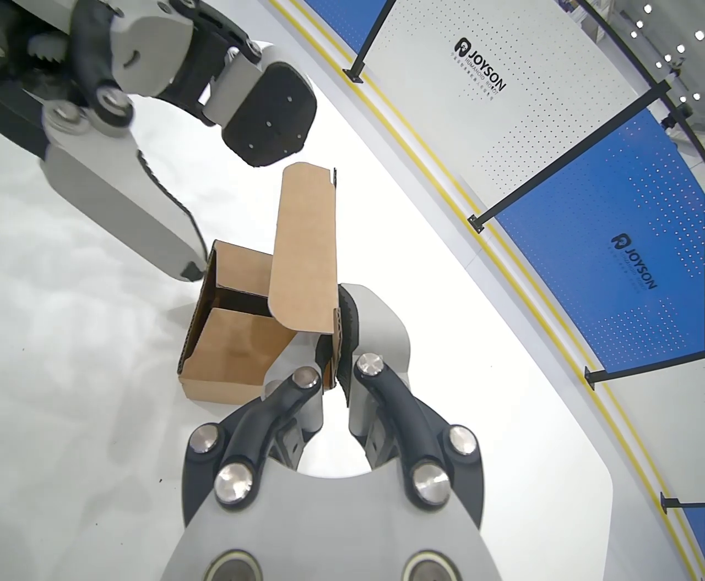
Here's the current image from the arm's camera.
### The spot at (316, 75) is how far from the camera?
177.7 cm

### The spot at (144, 61) is how far from the camera?
9.3 cm

### The spot at (83, 71) is how far from the camera?
6.4 cm

### The spot at (413, 241) is how far from the camera?
40.7 cm

### The spot at (390, 134) is how far from the camera?
194.4 cm

### The spot at (109, 214) is how far from the camera?
7.2 cm

### Looking at this photo, what's the depth of the spot at (294, 237)?
10.2 cm

